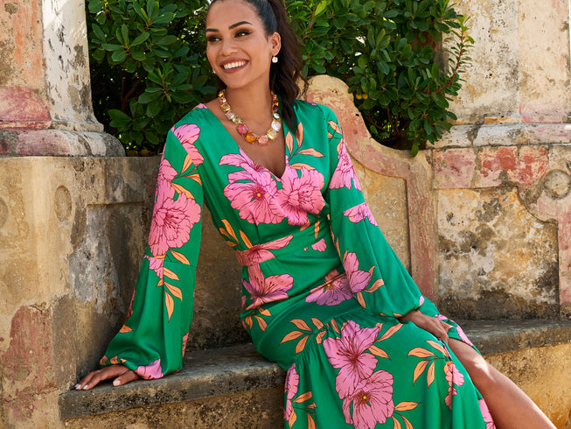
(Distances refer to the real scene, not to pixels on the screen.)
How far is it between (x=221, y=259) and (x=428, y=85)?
123 centimetres

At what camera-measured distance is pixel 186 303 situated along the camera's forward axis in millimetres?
2427

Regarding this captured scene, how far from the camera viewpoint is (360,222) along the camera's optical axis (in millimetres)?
2545

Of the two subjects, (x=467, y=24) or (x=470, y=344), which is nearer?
(x=470, y=344)

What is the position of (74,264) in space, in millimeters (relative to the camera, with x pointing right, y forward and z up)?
(-722, 2307, -172)

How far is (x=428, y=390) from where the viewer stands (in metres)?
2.06

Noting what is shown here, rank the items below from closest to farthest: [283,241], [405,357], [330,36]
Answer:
[405,357]
[283,241]
[330,36]

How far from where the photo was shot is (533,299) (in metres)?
3.17

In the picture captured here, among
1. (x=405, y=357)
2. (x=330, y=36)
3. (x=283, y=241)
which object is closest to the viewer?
(x=405, y=357)

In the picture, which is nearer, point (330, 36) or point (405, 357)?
point (405, 357)

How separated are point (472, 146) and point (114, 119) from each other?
165 centimetres

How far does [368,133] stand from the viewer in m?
3.15

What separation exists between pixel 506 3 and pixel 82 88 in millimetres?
1955

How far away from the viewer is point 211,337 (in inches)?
114

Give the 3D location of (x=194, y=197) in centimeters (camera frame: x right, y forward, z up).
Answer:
(-33, 244, 6)

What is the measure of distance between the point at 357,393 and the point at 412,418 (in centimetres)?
19

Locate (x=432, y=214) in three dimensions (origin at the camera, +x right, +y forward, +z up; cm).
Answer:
(71, 324, 0)

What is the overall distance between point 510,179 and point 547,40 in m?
0.68

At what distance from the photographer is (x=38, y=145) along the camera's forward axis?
2257mm

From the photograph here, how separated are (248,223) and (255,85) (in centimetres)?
56

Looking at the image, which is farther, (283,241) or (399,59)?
(399,59)

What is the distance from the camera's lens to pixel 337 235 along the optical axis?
8.45ft

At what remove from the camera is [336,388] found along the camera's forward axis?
2.21m
